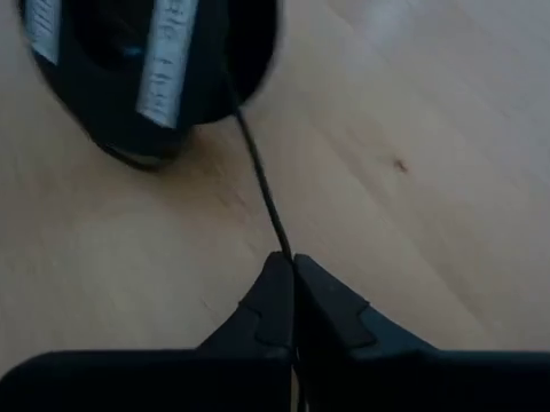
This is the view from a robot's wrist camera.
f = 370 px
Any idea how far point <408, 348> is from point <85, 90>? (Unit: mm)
133
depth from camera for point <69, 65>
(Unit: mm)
131
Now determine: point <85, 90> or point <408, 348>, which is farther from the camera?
point <85, 90>
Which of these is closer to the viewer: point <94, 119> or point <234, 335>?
point <234, 335>
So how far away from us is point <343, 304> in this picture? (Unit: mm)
73
